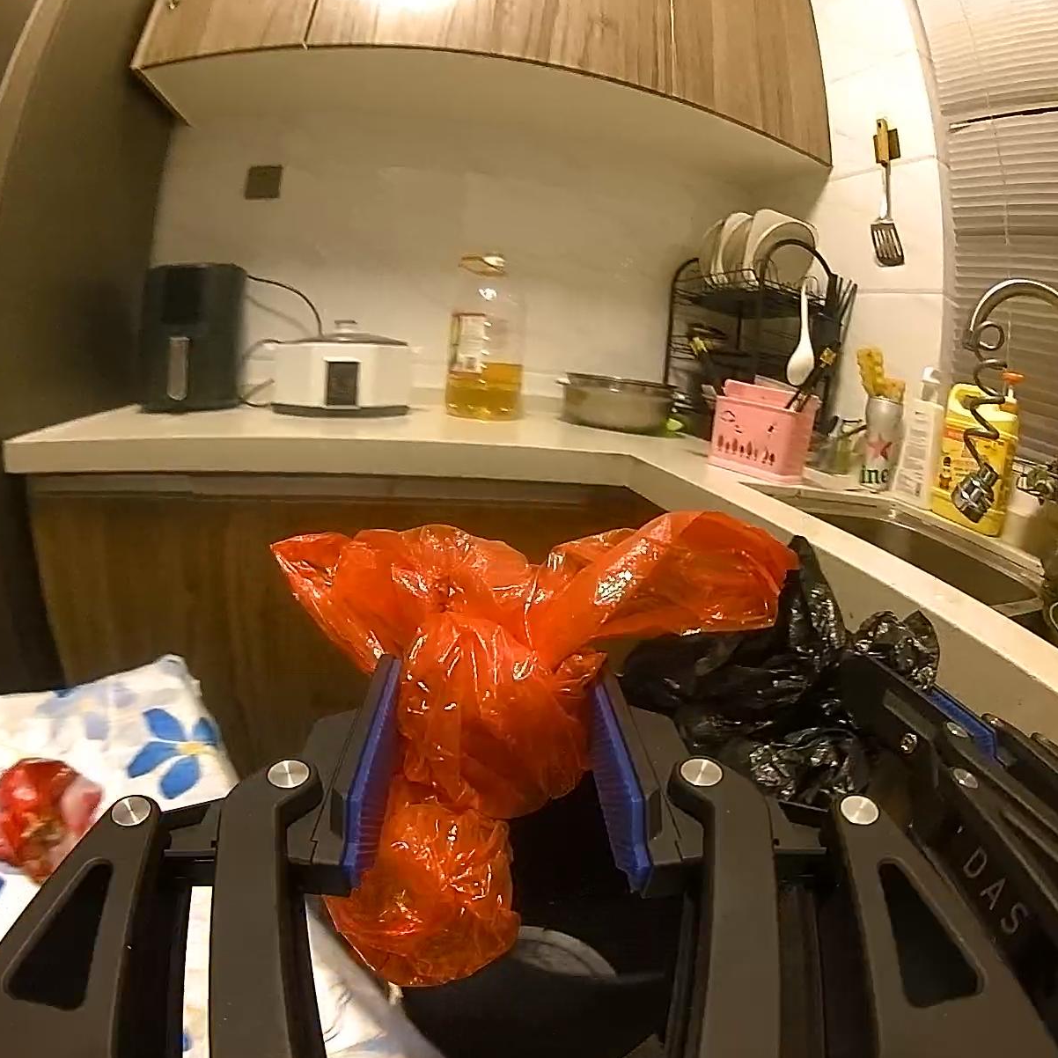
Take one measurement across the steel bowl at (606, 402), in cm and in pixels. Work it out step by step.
Physical size ≈ 23.6 cm
Opposite edges: (563, 396), (670, 411)
Apparent size = √((670 - 563)² + (411 - 396)²) = 108 px
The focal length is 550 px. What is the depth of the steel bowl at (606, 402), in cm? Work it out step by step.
Depth = focal length × physical size / apparent size = 550 × 23.6 / 108 = 120.2 cm
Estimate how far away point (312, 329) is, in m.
1.132
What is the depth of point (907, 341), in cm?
77.1
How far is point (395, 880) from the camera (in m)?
0.097
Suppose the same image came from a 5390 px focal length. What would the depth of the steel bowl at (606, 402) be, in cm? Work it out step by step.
Depth = focal length × physical size / apparent size = 5390 × 23.6 / 108 = 1177.8 cm
